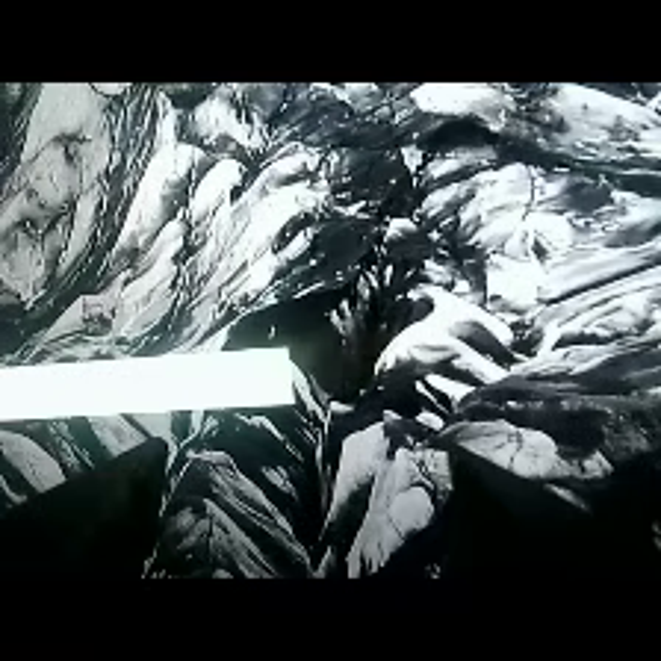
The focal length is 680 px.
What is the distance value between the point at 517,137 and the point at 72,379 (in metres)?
0.219

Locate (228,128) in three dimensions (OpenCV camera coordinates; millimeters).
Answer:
(-24, -100, 283)

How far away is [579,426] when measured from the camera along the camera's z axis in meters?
0.274

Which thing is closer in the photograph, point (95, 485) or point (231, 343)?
point (95, 485)

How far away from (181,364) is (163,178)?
0.268 ft

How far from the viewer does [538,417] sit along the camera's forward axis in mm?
276

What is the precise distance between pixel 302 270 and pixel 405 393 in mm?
68

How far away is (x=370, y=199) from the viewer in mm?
276

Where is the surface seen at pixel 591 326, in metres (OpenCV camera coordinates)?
(0.119, -0.016, 0.266)

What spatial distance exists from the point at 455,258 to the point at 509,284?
0.92 inches

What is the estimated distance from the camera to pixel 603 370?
0.268m

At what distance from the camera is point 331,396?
0.294 m

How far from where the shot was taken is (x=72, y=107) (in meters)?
0.295

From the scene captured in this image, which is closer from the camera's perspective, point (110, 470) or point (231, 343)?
point (110, 470)

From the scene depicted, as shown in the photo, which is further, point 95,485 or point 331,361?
point 331,361

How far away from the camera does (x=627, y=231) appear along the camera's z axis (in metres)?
0.258

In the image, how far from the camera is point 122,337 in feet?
1.014

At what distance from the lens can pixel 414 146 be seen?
0.269 meters

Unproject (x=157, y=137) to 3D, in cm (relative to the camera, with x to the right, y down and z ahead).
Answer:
(-5.5, -9.9, 29.0)

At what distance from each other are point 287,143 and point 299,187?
1.8cm

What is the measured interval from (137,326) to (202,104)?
100mm
